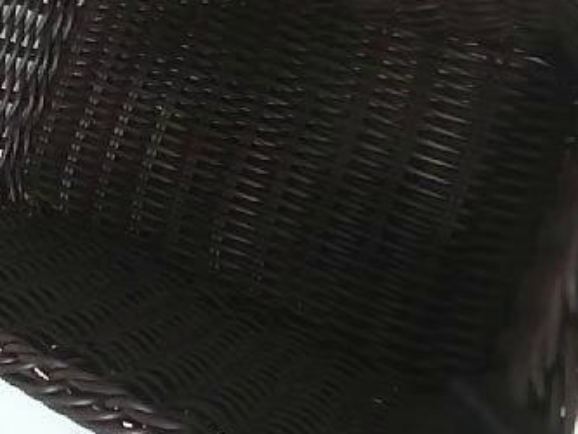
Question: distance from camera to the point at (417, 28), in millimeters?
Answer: Looks like 339 millimetres.

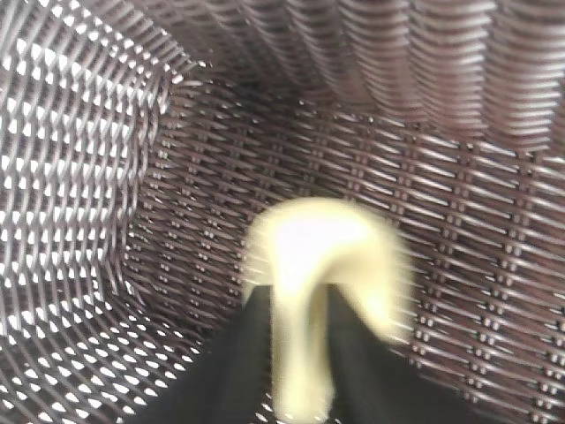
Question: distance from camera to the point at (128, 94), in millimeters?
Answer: Looks like 211 millimetres.

